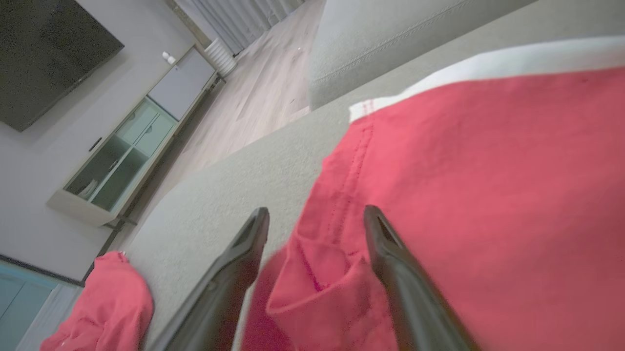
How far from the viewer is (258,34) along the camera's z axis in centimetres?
339.9

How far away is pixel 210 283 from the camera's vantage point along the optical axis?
0.232ft

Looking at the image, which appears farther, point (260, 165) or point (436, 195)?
point (260, 165)

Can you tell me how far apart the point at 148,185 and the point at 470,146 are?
2597mm

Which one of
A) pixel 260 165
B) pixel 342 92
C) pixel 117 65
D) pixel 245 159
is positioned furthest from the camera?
pixel 117 65

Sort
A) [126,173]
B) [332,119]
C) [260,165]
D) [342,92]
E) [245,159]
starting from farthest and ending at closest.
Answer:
[126,173], [342,92], [245,159], [260,165], [332,119]

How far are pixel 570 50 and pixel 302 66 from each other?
1.731 metres

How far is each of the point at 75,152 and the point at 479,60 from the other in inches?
102.20

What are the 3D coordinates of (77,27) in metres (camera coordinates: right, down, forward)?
(-1.977, -1.414, 1.892)

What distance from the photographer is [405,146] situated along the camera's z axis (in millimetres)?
109

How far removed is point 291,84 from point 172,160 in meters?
1.368

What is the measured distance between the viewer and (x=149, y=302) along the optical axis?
26.0 cm

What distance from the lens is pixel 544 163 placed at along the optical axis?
85 mm

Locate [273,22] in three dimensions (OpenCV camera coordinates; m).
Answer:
(-0.540, -2.363, 3.244)

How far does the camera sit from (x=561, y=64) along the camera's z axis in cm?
9.2

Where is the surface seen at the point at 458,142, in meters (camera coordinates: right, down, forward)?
(0.060, -0.022, 0.099)

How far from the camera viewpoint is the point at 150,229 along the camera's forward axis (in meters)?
0.431

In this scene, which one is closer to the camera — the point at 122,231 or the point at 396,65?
the point at 396,65

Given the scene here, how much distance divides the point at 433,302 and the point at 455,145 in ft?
0.219

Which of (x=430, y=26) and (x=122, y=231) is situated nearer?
(x=430, y=26)

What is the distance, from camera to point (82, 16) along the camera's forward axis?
1.938 m

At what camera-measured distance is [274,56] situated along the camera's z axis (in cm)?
221.7

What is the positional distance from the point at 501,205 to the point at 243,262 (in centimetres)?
9.4
